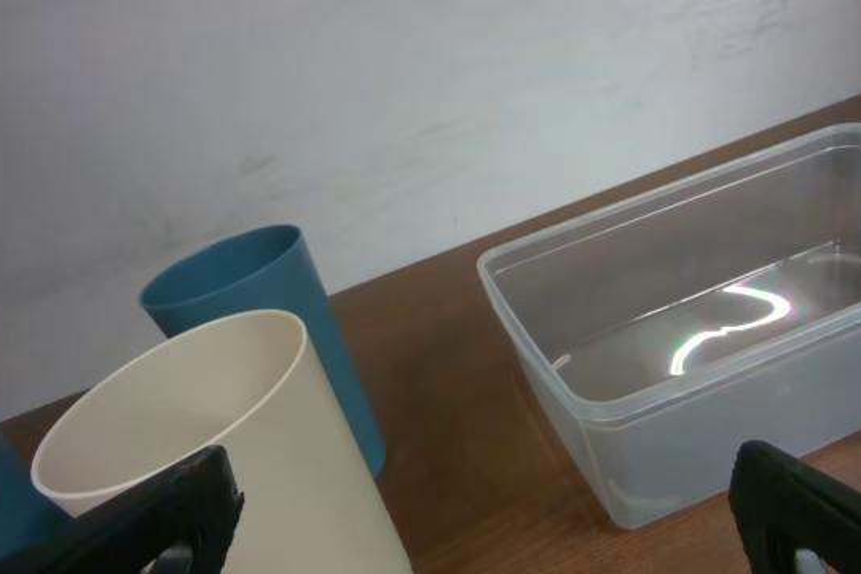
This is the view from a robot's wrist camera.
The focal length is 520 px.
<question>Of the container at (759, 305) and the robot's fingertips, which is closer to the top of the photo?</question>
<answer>The container at (759, 305) is closer to the top edge than the robot's fingertips.</answer>
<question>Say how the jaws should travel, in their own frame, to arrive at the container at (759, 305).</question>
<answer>You'd move 20.7 cm to the right, 11.4 cm down and 28.0 cm forward.</answer>
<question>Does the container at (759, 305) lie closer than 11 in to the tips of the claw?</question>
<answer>No</answer>
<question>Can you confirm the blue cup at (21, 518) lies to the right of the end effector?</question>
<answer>No</answer>
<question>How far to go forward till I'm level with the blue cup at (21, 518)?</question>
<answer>That'd be 11.6 cm.</answer>
